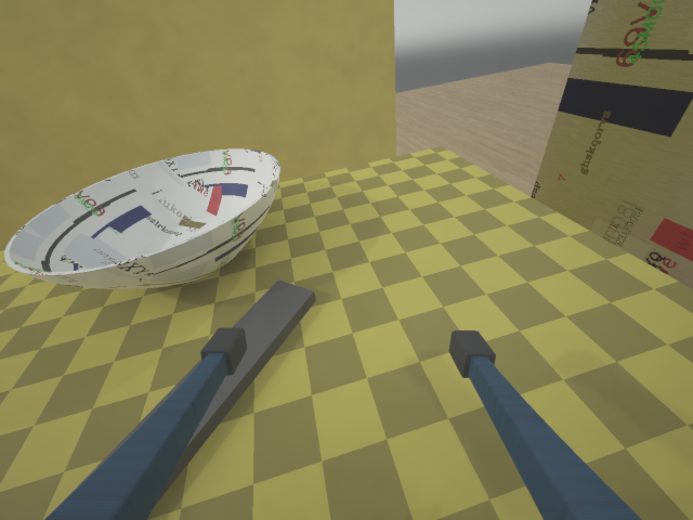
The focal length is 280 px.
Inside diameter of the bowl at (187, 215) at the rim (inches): 7.9
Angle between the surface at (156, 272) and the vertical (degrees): 35
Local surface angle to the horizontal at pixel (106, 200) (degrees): 57
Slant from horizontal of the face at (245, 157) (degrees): 67
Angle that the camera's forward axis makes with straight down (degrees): 51
